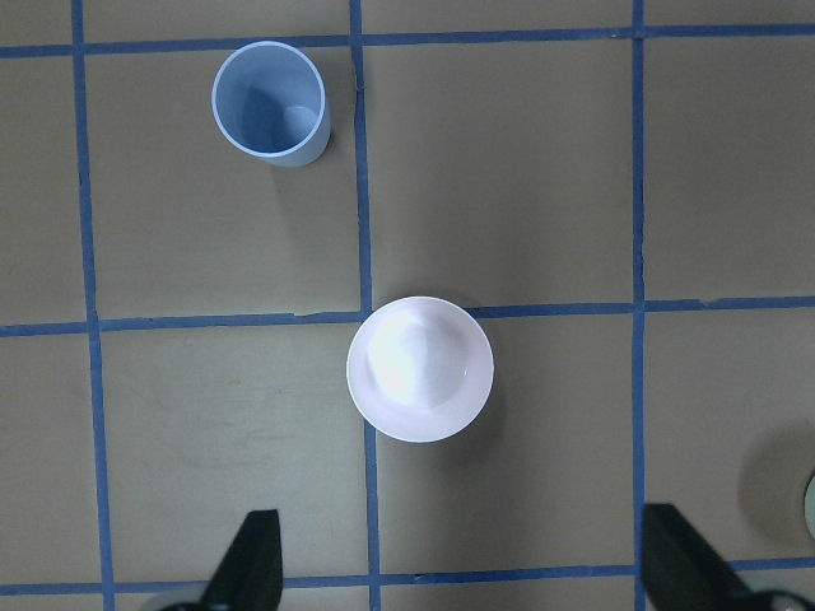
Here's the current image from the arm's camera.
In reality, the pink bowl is 12 cm wide.
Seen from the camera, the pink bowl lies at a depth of 52 cm.
